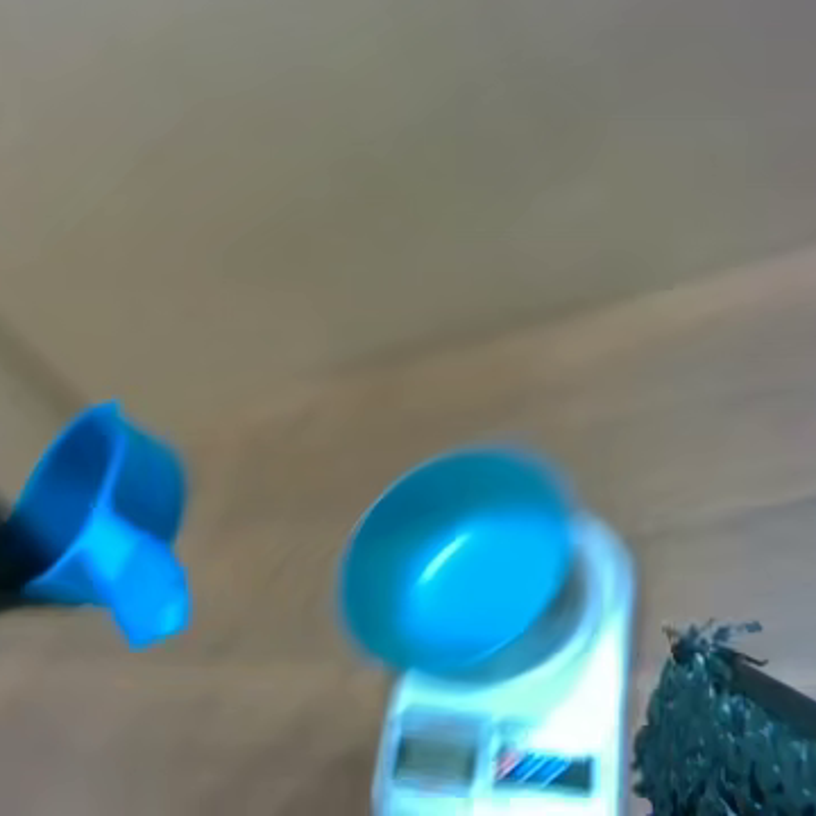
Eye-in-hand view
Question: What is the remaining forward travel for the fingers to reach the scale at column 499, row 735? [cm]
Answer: 26.2 cm.

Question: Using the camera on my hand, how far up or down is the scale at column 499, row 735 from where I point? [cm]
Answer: 31.0 cm down.

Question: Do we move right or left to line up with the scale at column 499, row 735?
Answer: Right.

